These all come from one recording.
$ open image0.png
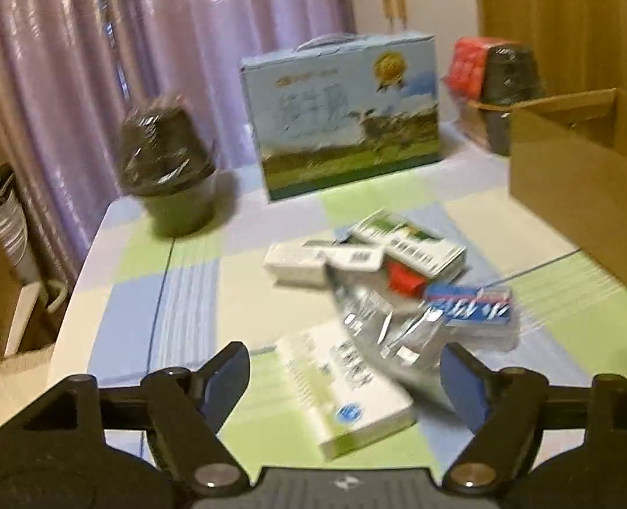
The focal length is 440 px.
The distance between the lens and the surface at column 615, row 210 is 34.6 cm.
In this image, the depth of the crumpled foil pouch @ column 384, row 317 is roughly 31.9 cm.
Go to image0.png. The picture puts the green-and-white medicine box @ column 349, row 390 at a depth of 30.9 cm.
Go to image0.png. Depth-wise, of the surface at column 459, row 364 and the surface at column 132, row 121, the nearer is the surface at column 459, row 364.
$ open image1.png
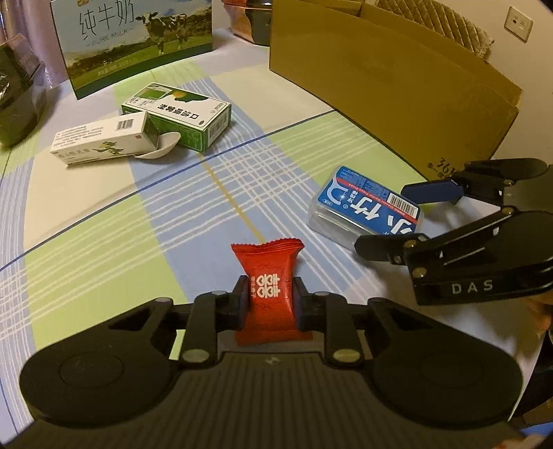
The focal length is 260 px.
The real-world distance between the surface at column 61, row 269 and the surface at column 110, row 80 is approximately 34.3 cm.
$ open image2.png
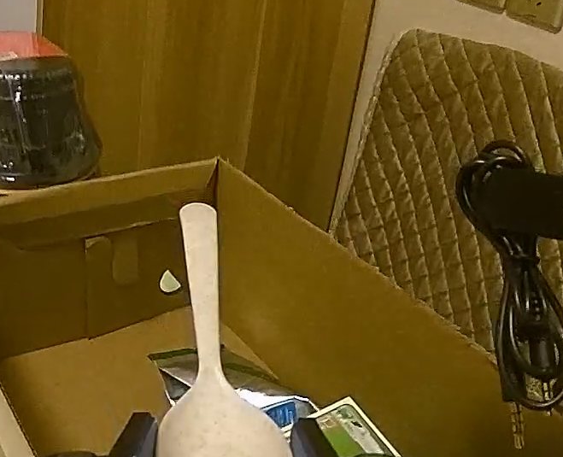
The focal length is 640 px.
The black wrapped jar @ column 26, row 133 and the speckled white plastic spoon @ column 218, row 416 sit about 36.8 cm from each other.
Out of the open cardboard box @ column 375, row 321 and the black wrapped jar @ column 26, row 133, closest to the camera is the open cardboard box.
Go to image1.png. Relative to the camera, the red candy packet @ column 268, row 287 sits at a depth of 13.7 cm.
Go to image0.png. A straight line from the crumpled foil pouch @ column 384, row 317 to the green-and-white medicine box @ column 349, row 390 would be 6.0 cm long.
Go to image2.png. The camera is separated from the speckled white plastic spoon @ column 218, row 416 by 15.7 cm.
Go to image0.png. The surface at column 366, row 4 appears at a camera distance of 119.2 cm.
